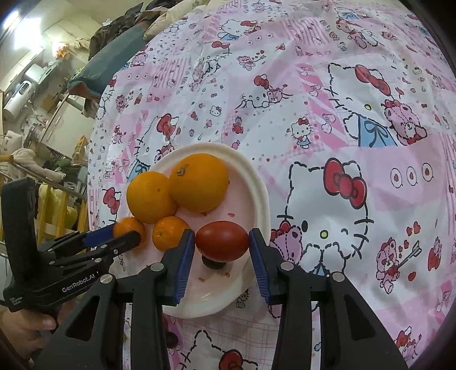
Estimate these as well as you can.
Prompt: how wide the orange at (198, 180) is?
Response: Approx. 0.059 m.

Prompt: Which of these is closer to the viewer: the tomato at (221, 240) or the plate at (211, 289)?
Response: The tomato.

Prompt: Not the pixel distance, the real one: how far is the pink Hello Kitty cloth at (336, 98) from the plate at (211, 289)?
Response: Approx. 0.245 m.

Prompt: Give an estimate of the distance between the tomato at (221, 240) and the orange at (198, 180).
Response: Approx. 0.067 m.

